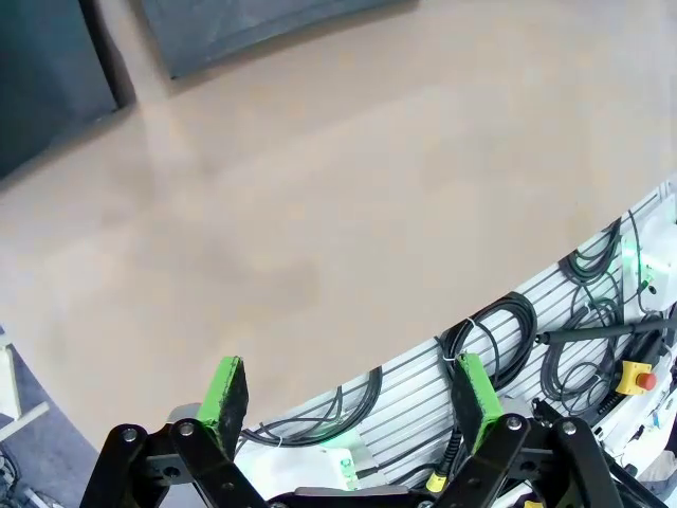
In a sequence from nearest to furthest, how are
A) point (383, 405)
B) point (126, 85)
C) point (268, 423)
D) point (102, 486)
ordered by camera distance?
point (102, 486) → point (126, 85) → point (268, 423) → point (383, 405)

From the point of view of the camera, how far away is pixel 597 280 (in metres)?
0.597

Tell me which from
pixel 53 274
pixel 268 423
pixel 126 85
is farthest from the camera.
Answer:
pixel 268 423

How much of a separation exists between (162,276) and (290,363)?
0.453 ft

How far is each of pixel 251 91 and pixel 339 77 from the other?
70 mm

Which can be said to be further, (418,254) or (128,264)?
(418,254)

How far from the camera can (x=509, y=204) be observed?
0.348 m

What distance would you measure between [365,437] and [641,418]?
0.709 metres

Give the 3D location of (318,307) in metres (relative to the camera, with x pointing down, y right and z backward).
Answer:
(0.043, -0.017, -0.331)

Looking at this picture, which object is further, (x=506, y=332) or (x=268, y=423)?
(x=506, y=332)

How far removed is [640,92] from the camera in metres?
0.356

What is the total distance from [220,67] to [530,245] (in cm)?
33.9

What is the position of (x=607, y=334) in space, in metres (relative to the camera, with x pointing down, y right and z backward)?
(0.151, 0.530, -0.612)

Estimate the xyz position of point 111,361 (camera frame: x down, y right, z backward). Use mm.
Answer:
(95, -209, -301)

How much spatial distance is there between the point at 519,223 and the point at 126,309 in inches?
14.97

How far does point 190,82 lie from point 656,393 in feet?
3.494

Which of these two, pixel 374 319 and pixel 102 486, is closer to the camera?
pixel 102 486

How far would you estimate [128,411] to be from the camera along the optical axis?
31.7 cm

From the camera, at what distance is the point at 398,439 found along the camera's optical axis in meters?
0.583

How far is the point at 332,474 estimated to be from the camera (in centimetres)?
49.4

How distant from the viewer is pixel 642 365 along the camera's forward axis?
635mm

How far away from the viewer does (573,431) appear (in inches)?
3.34

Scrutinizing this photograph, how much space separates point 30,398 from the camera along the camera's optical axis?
1132 millimetres
